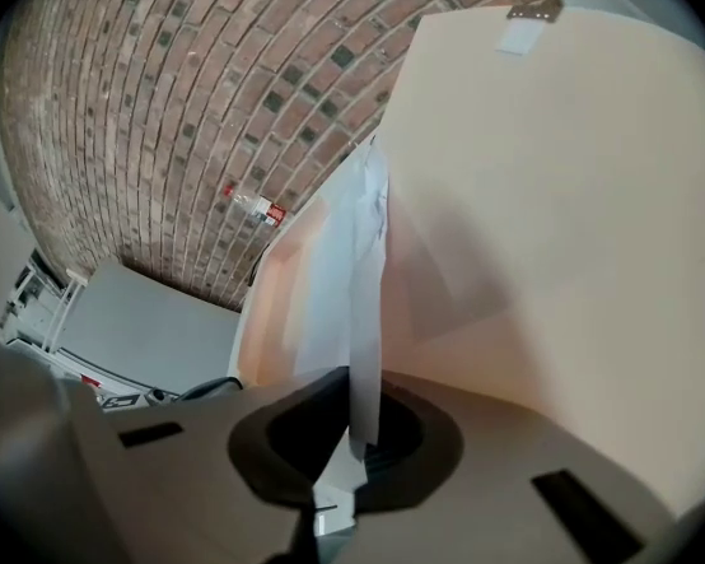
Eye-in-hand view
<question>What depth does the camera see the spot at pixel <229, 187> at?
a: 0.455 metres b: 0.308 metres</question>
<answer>a</answer>
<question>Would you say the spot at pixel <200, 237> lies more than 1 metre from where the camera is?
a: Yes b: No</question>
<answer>b</answer>
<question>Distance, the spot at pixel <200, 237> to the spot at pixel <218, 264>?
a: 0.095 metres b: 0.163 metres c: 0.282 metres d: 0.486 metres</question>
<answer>b</answer>
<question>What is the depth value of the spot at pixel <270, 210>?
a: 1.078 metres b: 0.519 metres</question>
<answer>b</answer>
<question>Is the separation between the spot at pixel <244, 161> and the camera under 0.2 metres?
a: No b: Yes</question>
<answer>a</answer>
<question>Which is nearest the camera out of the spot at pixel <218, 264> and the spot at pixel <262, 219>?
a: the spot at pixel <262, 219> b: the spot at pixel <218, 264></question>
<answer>a</answer>
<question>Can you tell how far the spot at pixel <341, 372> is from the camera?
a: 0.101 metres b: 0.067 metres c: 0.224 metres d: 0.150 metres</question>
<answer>a</answer>
